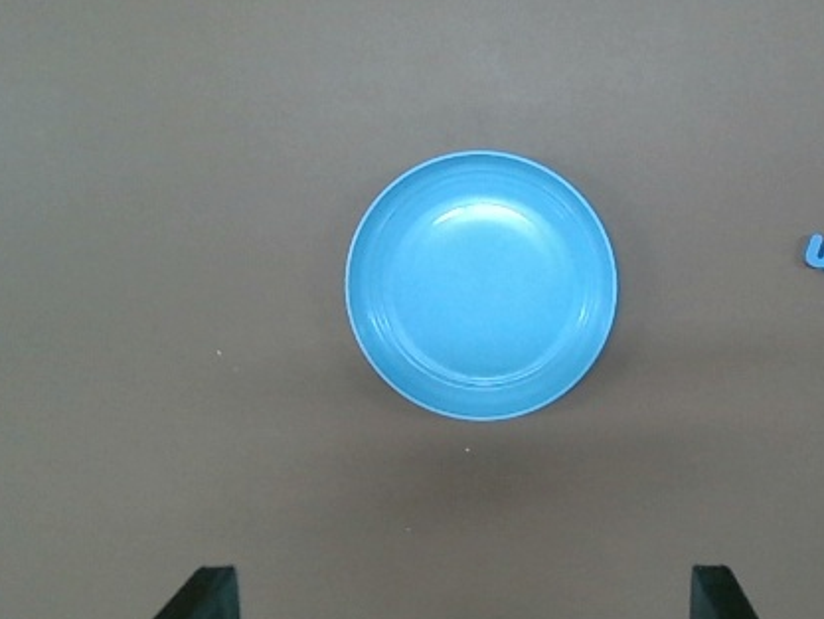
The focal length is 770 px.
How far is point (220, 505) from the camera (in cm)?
60.8
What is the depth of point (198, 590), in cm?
13.7
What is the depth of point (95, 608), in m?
0.621
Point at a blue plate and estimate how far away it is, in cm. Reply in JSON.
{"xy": [481, 260], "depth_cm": 57.2}
